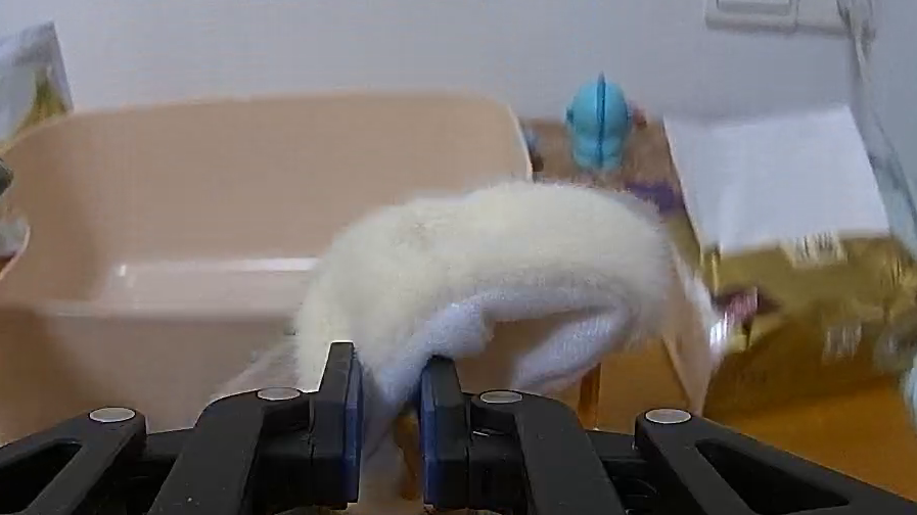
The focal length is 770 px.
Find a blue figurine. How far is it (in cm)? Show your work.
Pixel: (599, 116)
Opposite edges: (568, 129), (631, 118)
Size in the image = sqrt((631 - 568)**2 + (129 - 118)**2) = 64 px
Real size ~ 5.0 cm
Distance = focal length * real size / size in the image = 770 * 5.0 / 64 = 60.2 cm
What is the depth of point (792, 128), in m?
0.39
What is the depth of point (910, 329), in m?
0.32
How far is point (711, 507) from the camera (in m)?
0.07
